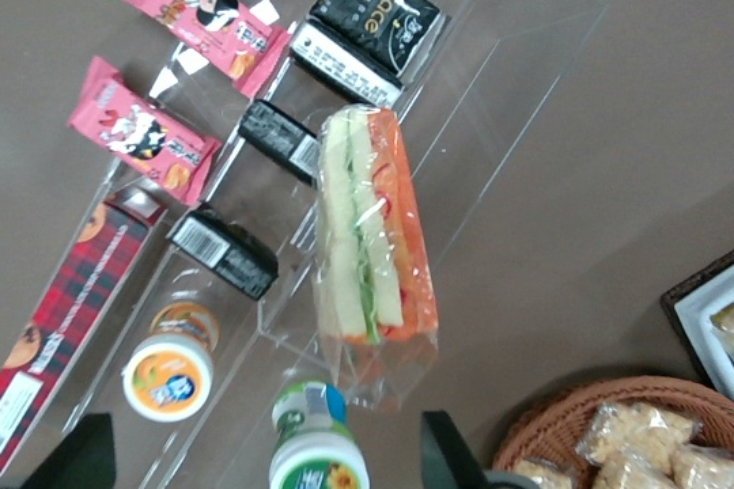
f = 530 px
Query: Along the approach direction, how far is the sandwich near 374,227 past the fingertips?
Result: 121 mm
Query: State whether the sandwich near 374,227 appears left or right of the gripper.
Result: Right
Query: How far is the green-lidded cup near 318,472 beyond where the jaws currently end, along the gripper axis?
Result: 117 mm
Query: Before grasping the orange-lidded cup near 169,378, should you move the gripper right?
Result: No
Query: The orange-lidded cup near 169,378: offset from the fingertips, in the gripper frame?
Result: 77 mm to the left, then 58 mm down, then 169 mm forward
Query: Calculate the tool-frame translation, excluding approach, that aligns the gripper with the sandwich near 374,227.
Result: 45 mm to the right, then 43 mm up
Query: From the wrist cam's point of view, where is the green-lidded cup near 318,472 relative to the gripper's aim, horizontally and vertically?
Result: 17 mm to the right, then 90 mm down
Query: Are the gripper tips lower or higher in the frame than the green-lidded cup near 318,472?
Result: Higher
